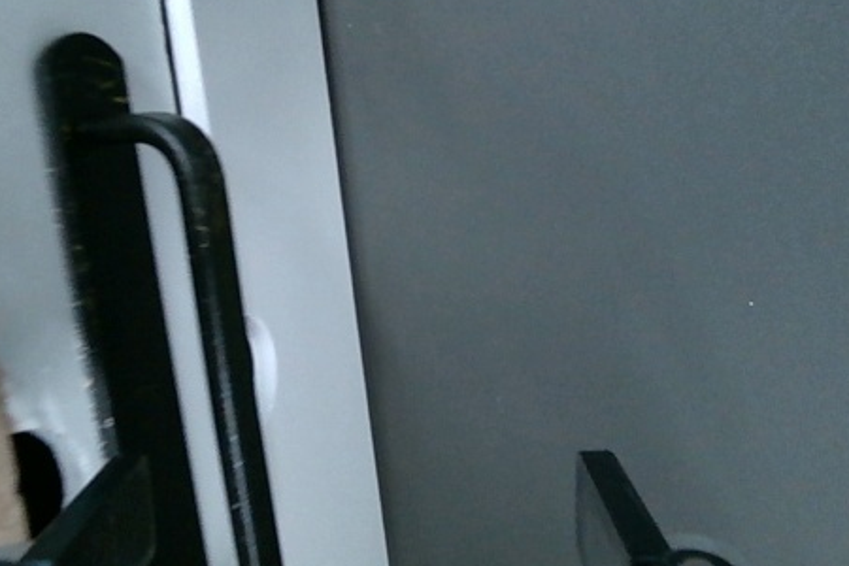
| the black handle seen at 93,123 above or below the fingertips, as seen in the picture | above |
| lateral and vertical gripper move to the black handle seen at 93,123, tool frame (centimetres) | 6.9 to the left and 8.6 up |
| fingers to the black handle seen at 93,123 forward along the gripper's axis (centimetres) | 2.4 |
